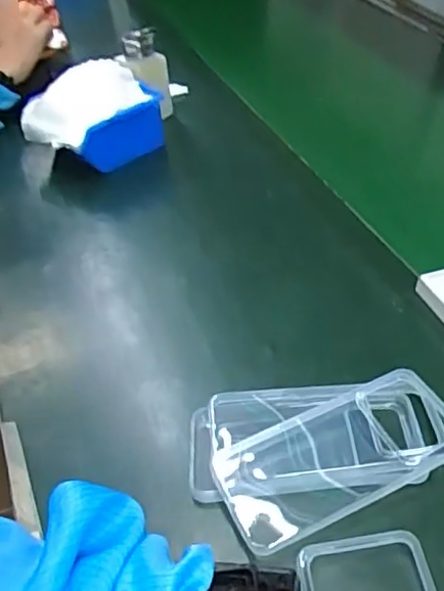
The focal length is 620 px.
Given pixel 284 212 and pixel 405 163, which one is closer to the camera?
pixel 284 212

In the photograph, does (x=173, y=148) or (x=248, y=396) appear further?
(x=173, y=148)

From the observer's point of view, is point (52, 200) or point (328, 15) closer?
point (52, 200)

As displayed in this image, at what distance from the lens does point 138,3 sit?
1.40m

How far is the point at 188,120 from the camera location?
0.89m

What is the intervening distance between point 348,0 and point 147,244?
0.96 metres

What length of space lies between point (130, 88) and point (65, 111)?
86 millimetres

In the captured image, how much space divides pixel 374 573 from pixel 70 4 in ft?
4.49

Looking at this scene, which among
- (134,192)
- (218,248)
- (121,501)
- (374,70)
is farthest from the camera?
(374,70)

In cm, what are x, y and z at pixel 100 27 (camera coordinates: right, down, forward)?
(-26.1, -58.1, 144.1)

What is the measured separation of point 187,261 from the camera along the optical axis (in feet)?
2.13

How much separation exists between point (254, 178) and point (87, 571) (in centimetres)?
53.0

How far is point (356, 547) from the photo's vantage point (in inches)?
14.68

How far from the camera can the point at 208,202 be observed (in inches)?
28.17

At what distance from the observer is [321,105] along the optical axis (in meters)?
1.52

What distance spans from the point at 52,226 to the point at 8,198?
92mm

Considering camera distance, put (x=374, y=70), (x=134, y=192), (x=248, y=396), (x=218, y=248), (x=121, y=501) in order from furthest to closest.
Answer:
(x=374, y=70) → (x=134, y=192) → (x=218, y=248) → (x=248, y=396) → (x=121, y=501)

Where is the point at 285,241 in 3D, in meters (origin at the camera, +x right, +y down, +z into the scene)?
(0.068, -0.055, 0.652)

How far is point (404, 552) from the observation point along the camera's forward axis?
0.38 meters

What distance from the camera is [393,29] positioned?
1.26 meters

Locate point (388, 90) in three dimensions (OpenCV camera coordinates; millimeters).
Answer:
(361, -438, 1362)

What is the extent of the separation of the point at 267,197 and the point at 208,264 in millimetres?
121

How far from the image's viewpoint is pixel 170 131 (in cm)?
87.2
